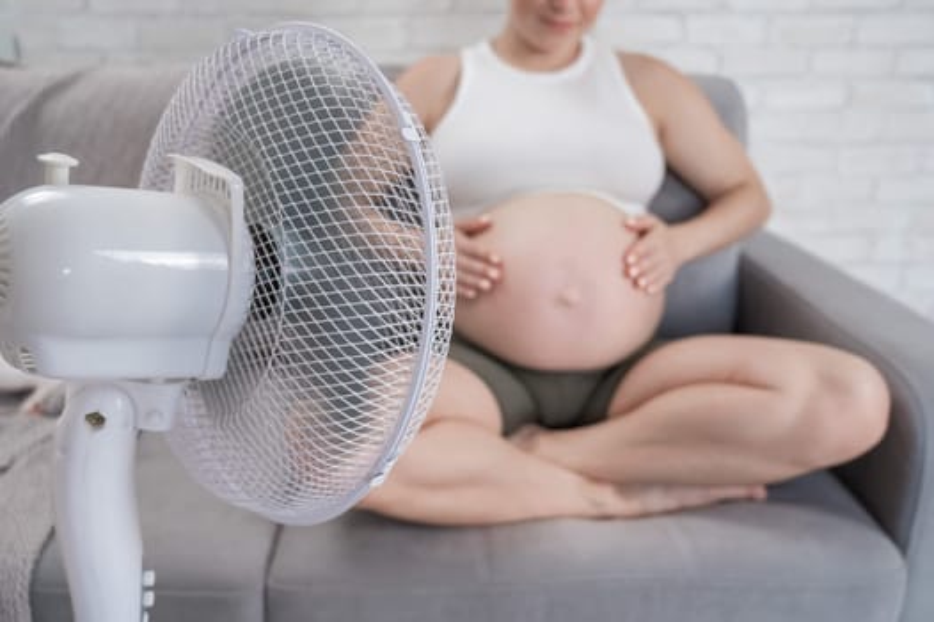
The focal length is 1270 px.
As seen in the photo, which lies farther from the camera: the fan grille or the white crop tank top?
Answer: The white crop tank top.
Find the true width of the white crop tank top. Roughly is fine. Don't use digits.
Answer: One foot.
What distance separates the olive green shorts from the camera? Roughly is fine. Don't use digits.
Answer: Six feet.
